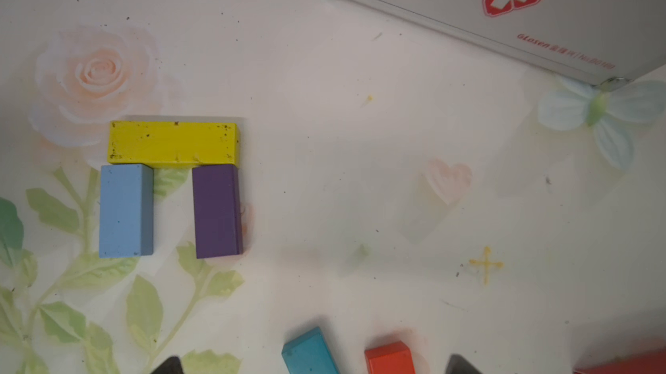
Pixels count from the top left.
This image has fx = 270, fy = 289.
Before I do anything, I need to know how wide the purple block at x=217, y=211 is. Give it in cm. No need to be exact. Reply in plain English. Edge to edge, the purple block at x=217, y=211 spans 3 cm.
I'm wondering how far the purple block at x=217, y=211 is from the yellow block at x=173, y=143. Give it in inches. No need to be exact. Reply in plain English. Going straight from the yellow block at x=173, y=143 to the purple block at x=217, y=211 covers 2 in.
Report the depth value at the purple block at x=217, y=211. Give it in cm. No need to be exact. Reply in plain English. The depth of the purple block at x=217, y=211 is 18 cm.
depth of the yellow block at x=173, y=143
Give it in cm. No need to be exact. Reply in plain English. The estimated depth of the yellow block at x=173, y=143 from the camera is 19 cm.
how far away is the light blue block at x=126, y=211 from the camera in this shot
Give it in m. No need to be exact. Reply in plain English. The light blue block at x=126, y=211 has a depth from the camera of 0.18 m.
